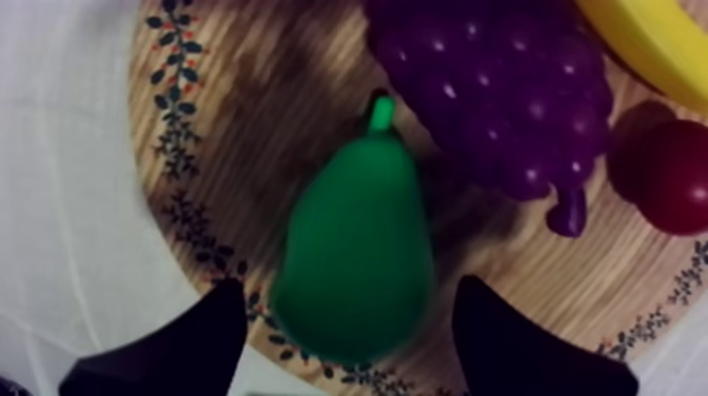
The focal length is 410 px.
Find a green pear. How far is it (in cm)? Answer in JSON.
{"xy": [358, 258], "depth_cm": 12.2}
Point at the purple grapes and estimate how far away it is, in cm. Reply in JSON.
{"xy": [494, 94], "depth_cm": 10.5}
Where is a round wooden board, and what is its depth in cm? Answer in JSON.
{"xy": [263, 115], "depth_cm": 15.7}
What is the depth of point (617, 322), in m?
0.177
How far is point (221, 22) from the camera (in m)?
0.142
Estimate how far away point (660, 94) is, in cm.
14.5
